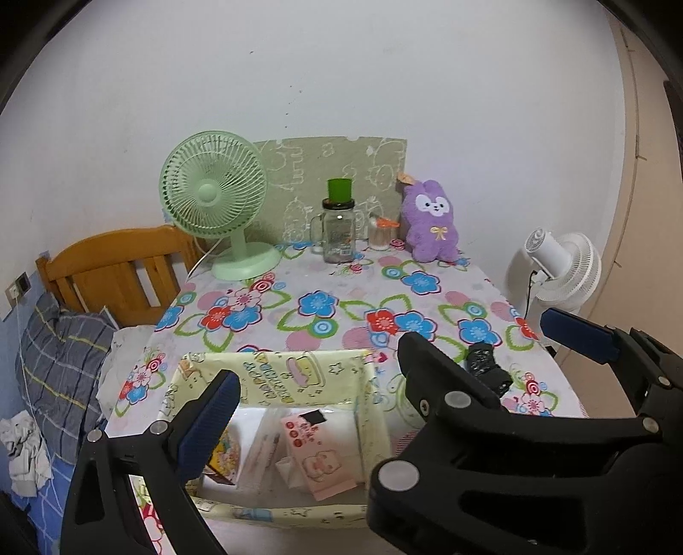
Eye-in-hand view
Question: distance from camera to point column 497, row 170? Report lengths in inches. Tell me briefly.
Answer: I'd estimate 24.2 inches.

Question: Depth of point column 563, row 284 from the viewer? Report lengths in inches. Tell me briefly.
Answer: 23.2 inches or so.

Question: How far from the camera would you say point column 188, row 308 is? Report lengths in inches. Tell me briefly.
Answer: 18.2 inches, roughly.

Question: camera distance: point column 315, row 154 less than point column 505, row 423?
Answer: no

